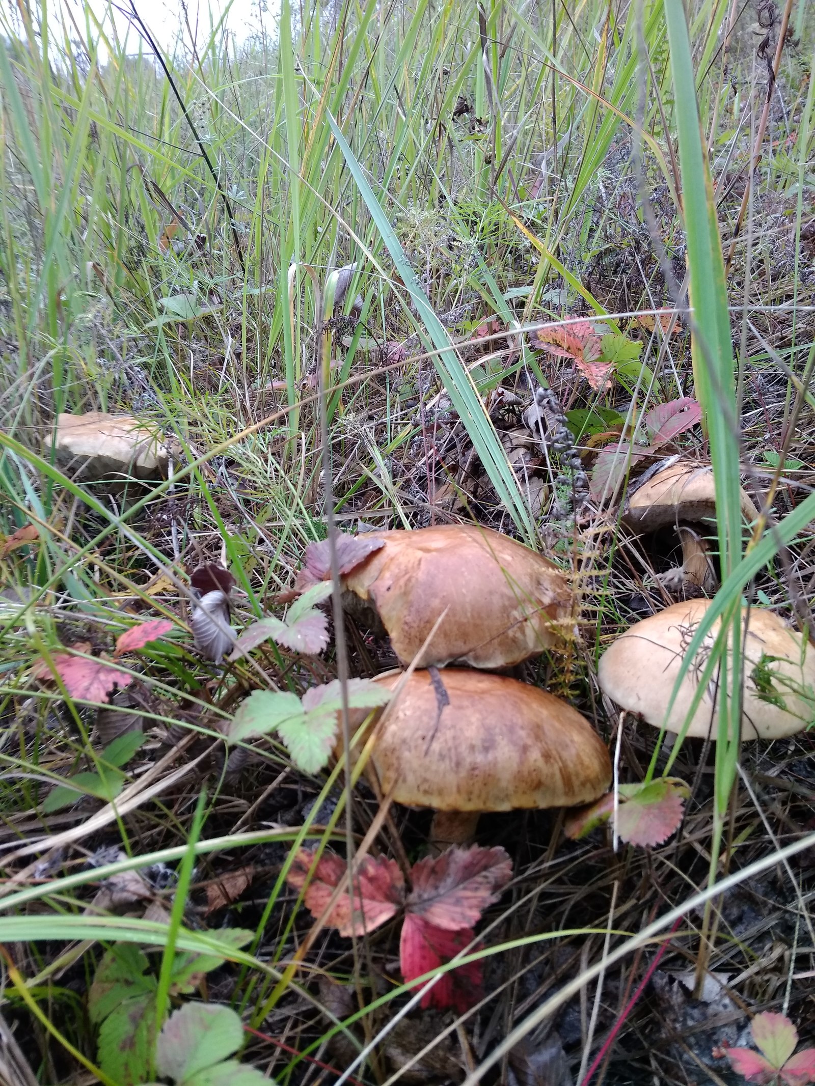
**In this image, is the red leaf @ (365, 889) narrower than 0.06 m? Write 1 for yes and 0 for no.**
1

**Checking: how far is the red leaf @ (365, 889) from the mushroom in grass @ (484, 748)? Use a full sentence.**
A straight line from the red leaf @ (365, 889) to the mushroom in grass @ (484, 748) would be 0.058 m long.

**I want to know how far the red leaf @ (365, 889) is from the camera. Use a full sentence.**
Along the camera's viewing axis, the red leaf @ (365, 889) is 0.243 m out.

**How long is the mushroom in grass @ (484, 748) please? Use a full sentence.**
In the real world, the longest dimension of the mushroom in grass @ (484, 748) is about 0.078 m.

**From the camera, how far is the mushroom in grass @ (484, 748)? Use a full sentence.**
The picture puts the mushroom in grass @ (484, 748) at a depth of 0.248 m.

